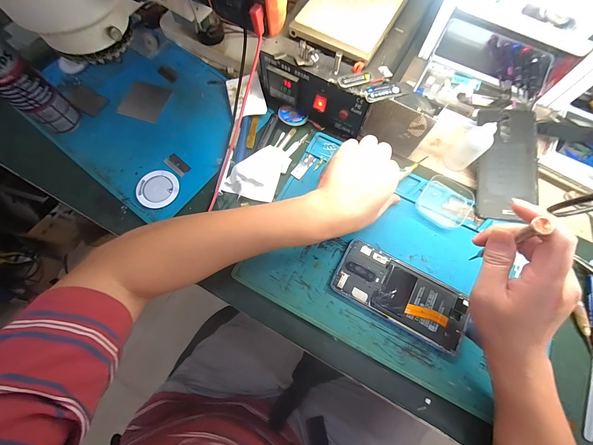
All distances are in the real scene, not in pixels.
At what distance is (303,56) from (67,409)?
1.321ft

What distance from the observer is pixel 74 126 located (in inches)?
15.40

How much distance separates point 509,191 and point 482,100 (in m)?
0.165

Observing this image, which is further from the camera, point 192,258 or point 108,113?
point 108,113

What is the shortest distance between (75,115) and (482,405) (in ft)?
2.115

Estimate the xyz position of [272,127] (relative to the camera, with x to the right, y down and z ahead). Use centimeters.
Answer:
(-3.5, -14.2, 39.2)

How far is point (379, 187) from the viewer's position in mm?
296

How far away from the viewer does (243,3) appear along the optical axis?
253 mm

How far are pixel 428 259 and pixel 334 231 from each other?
151mm

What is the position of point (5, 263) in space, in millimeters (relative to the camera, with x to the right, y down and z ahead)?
(-1059, 149, 963)

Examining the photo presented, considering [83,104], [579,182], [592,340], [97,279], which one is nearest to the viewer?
[97,279]

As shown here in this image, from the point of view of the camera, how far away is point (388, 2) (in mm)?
341

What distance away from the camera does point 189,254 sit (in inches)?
10.26

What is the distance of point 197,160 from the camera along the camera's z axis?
39.0 centimetres

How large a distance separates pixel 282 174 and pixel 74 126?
1.038 feet

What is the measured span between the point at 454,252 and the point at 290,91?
311 millimetres

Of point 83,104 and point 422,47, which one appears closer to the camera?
point 83,104

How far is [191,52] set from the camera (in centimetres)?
44.4

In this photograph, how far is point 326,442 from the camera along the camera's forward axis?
1.512 ft

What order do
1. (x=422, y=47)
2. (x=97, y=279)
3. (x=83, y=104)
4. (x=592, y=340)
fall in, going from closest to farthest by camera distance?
(x=97, y=279), (x=592, y=340), (x=83, y=104), (x=422, y=47)

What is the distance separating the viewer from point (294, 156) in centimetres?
39.2

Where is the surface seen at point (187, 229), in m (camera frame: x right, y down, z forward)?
(-0.110, 0.007, 0.265)
